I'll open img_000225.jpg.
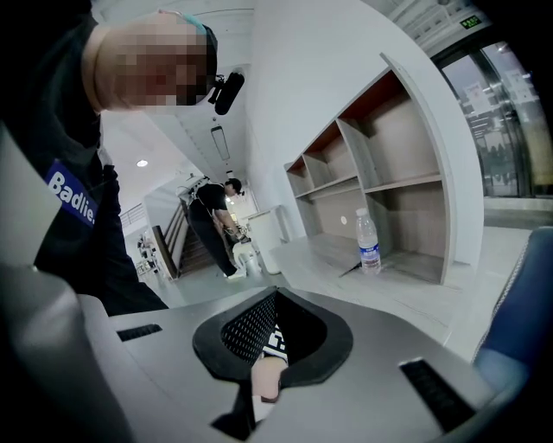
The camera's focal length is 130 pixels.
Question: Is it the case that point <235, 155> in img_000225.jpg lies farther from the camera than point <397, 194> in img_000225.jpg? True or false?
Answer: True.

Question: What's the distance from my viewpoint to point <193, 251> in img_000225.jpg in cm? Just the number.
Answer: 306

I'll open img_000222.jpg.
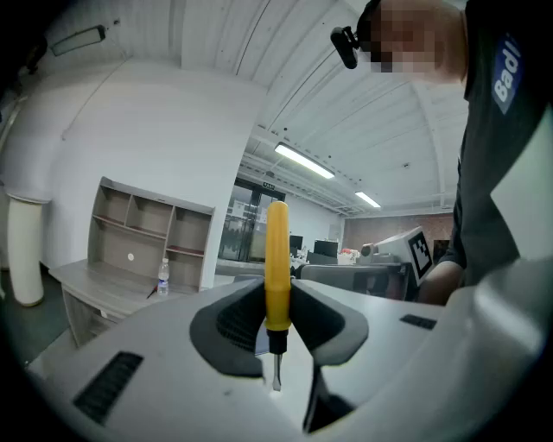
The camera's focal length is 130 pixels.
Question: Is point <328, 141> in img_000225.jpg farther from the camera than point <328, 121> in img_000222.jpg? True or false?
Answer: False.

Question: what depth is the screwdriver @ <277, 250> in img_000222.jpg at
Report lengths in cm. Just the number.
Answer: 10

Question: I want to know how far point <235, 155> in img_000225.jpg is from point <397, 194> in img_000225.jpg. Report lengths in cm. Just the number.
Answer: 373

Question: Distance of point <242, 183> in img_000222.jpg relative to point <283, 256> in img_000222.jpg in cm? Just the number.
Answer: 370

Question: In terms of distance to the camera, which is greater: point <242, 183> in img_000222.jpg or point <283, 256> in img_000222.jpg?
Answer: point <242, 183> in img_000222.jpg

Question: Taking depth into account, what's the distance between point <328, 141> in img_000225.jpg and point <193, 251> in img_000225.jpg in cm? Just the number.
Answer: 373

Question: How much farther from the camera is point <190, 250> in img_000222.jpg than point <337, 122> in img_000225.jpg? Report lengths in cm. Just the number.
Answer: 41

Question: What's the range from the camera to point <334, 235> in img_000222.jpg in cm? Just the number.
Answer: 484

